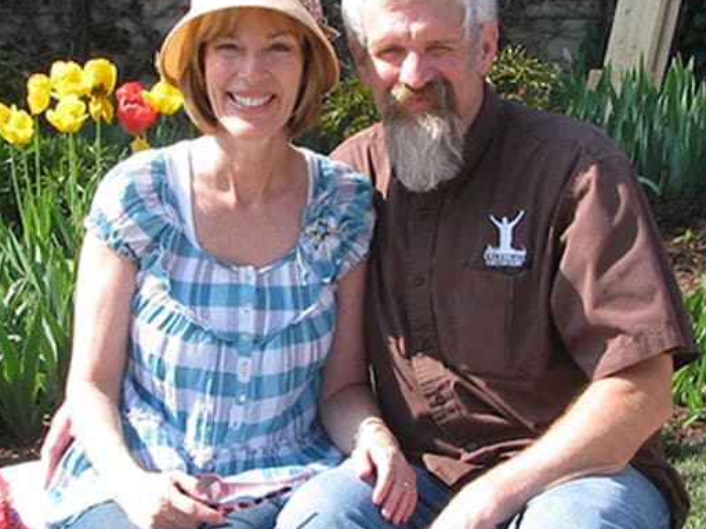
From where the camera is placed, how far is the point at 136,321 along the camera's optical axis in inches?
95.9

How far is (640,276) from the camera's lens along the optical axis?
225 centimetres

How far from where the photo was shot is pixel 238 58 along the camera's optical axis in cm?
243

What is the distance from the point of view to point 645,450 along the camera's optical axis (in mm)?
2376

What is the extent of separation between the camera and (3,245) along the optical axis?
3.52m

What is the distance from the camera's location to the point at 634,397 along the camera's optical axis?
88.8 inches

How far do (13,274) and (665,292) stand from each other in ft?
5.88

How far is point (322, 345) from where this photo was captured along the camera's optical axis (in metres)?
2.48

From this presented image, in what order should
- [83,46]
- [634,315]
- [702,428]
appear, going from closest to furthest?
[634,315] < [702,428] < [83,46]

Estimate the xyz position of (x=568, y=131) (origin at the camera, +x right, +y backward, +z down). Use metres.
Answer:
(0.33, -2.39, -0.20)

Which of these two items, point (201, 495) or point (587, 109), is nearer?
point (201, 495)

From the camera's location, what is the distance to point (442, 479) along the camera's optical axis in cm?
239

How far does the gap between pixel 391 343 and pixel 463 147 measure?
0.33 metres

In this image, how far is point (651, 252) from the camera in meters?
2.27

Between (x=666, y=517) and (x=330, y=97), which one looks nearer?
(x=666, y=517)

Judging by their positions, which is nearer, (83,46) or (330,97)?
(330,97)

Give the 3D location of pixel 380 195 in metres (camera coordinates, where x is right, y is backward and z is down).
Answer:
(0.04, -2.55, -0.11)

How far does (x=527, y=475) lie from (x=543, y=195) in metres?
0.43

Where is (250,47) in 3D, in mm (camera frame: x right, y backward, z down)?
(-161, -2419, -340)

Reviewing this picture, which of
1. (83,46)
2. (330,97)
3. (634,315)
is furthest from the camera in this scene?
(83,46)

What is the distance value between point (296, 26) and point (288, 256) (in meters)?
0.36

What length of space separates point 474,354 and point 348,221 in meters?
0.30

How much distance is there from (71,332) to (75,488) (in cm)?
86
